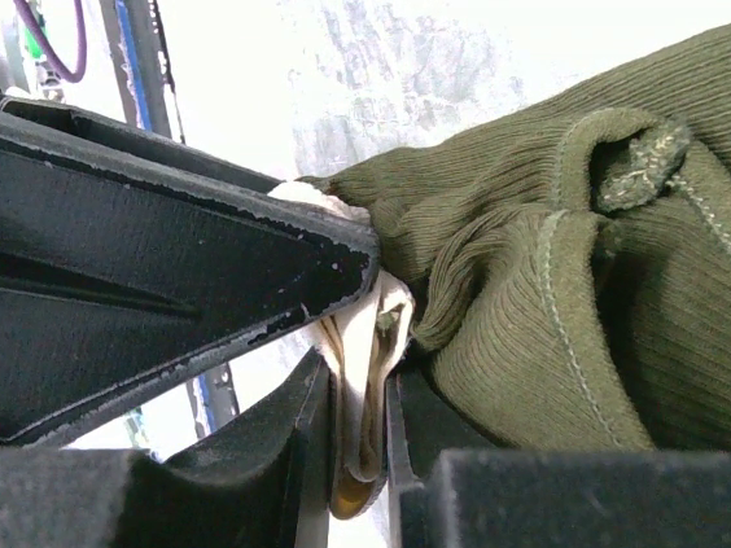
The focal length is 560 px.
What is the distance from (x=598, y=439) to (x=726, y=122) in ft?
0.138

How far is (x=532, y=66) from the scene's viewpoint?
10.0cm

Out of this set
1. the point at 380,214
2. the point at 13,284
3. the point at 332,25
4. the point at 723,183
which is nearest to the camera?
the point at 723,183

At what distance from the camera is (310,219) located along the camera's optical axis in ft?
0.345

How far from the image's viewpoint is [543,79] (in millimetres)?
98

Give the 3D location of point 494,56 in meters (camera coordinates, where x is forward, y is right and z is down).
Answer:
(0.107, 0.025, -0.041)

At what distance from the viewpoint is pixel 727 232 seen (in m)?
0.064

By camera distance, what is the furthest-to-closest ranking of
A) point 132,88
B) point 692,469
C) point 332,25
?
point 132,88
point 332,25
point 692,469

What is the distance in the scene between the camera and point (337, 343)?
0.119 m

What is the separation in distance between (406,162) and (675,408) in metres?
0.073

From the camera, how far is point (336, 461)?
11.7 cm

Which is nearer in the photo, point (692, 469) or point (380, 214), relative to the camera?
point (692, 469)

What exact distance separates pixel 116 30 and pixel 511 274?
1.186 ft

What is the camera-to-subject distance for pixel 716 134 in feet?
0.221

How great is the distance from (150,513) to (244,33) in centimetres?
19.7

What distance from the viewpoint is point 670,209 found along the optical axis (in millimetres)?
72

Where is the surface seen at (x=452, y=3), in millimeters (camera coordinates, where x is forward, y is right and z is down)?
(113, 18, -54)

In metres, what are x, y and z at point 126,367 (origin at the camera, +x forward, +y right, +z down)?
(0.105, -0.044, 0.017)

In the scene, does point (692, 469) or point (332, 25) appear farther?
point (332, 25)

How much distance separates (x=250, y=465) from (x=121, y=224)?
52mm

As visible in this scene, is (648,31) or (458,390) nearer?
(648,31)

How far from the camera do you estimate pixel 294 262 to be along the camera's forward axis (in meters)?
0.106
